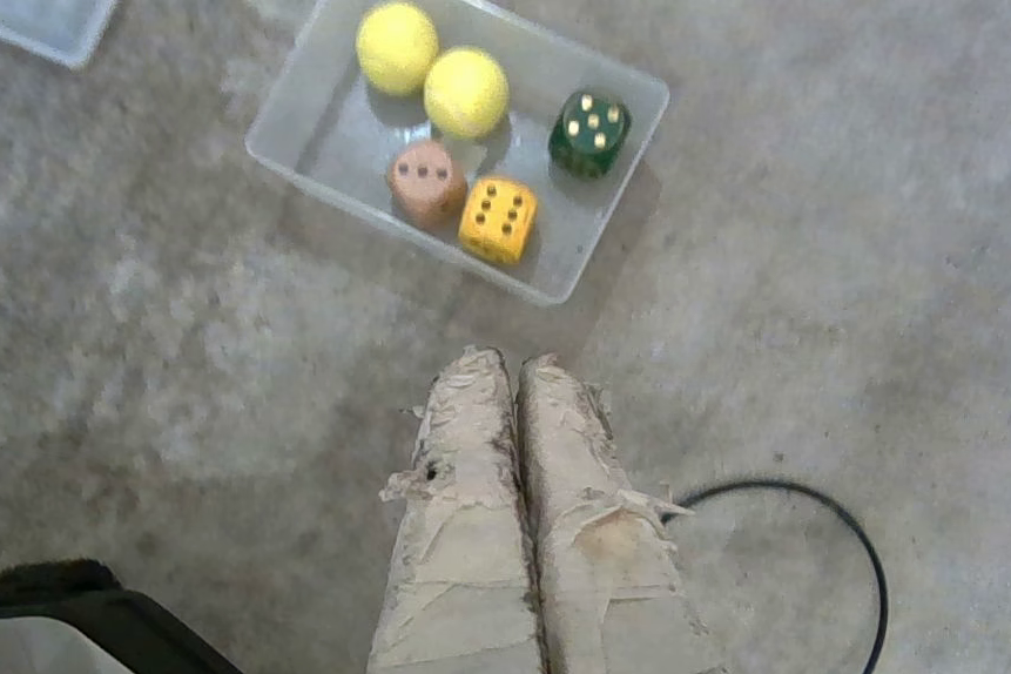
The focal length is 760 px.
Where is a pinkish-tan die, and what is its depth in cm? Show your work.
Position in the image: (425, 180)
Edges: (403, 151), (452, 221)
Apparent size = sqrt((452 - 403)**2 + (221 - 151)**2) = 85 px
Physical size ~ 6.6 cm
Depth = focal length * physical size / apparent size = 760 * 6.6 / 85 = 59.0 cm
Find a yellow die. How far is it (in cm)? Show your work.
Position in the image: (498, 215)
Edges: (484, 257), (510, 179)
Apparent size = sqrt((510 - 484)**2 + (257 - 179)**2) = 82 px
Physical size ~ 6.1 cm
Depth = focal length * physical size / apparent size = 760 * 6.1 / 82 = 56.5 cm
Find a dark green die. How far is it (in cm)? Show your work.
Position in the image: (592, 127)
Edges: (559, 120), (621, 148)
Apparent size = sqrt((621 - 559)**2 + (148 - 120)**2) = 68 px
Physical size ~ 5.1 cm
Depth = focal length * physical size / apparent size = 760 * 5.1 / 68 = 57.0 cm
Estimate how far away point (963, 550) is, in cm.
58.8
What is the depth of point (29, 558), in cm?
63.6
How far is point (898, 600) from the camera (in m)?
0.59
